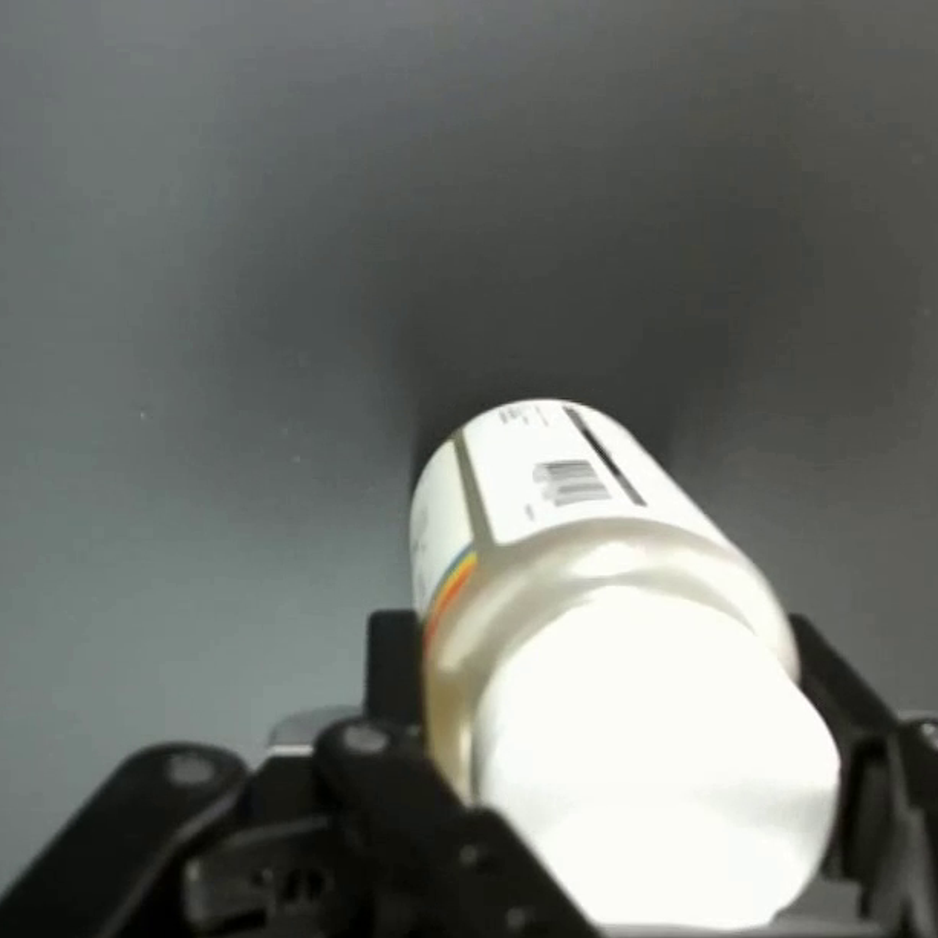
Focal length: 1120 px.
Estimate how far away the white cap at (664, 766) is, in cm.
13.3
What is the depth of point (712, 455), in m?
0.223
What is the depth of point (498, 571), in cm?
14.4
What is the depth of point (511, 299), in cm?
21.2
